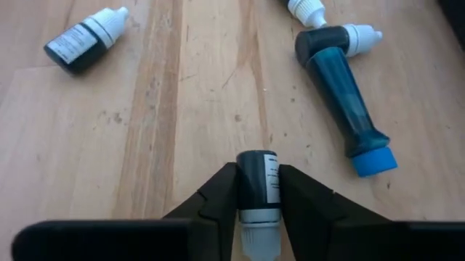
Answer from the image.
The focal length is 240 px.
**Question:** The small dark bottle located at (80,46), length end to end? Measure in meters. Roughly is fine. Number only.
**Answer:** 0.05

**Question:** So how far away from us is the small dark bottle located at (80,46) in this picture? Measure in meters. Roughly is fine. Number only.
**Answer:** 0.12

